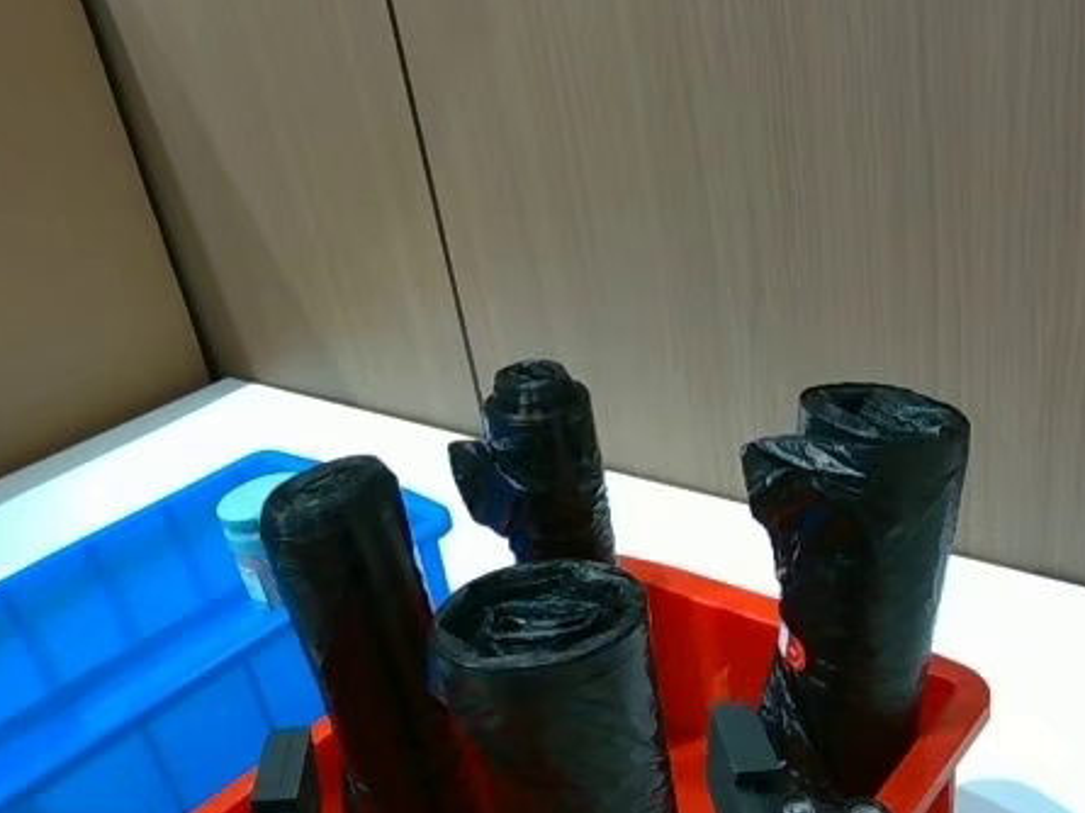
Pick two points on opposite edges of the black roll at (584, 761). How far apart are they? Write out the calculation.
True span ≈ 4.3 cm
Opposite edges: (474, 779), (666, 748)
Apparent span = √((666 - 474)² + (779 - 748)²) = 194 px
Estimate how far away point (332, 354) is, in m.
0.813
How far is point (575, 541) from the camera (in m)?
0.342
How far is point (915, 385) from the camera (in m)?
0.448
